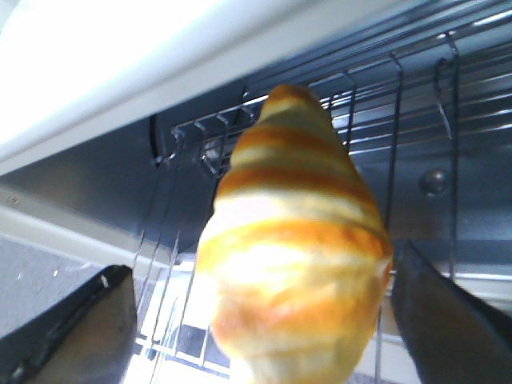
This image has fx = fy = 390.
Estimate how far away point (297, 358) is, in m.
0.125
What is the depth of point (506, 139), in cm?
19.0
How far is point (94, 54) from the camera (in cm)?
6.9
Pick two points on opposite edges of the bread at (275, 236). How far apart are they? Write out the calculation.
Physical span: about 6.8 cm
Opposite edges: (210, 218), (388, 268)
Apparent span = sqrt((388 - 210)^2 + (268 - 218)^2) = 185 px
